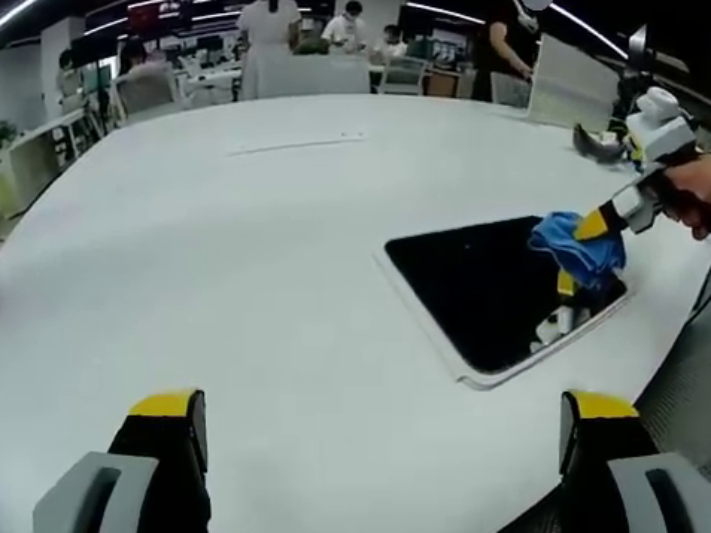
Which one's further back, the cloth seen at (579, 244) or the surface at (367, 119)?
1. the cloth seen at (579, 244)
2. the surface at (367, 119)
Answer:
2
Which lies at a shorter distance from the camera: the table seen at (218, 258) or the surface at (623, 349)?
1. the table seen at (218, 258)
2. the surface at (623, 349)
Answer:
2
Camera distance of the surface at (300, 66)?
1. 337 mm
2. 1075 mm
3. 602 mm
4. 1920 mm
Answer:
2
How far does the surface at (395, 423) lie from the point of view of this shot?
1. 293 mm
2. 178 mm
Answer:
2
How far is the surface at (351, 271) from me, looking through this camera?
1. 289 mm
2. 570 mm
3. 147 mm
Answer:
1
in the picture how much farther away the surface at (462, 32) is than the surface at (230, 87)
1. 1623 mm
2. 3568 mm
3. 7843 mm
4. 738 mm
Answer:
4
